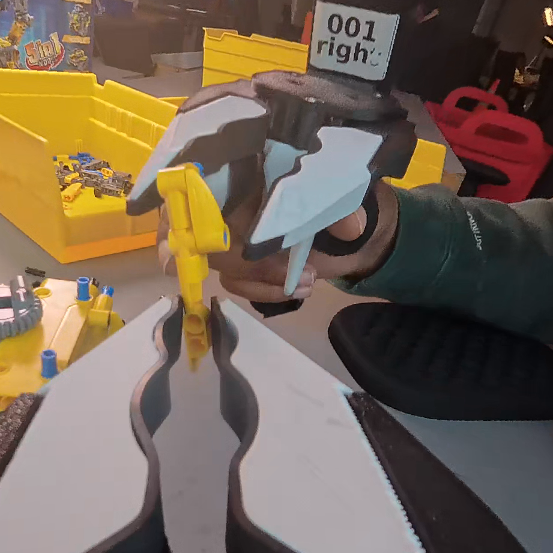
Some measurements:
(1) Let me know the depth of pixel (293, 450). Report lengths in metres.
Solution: Looks like 0.081 m.
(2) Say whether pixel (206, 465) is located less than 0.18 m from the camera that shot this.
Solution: no
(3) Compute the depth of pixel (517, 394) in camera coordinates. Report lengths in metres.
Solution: 0.349 m, roughly.
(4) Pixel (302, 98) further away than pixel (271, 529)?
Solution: yes
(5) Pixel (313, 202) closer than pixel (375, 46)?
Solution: yes
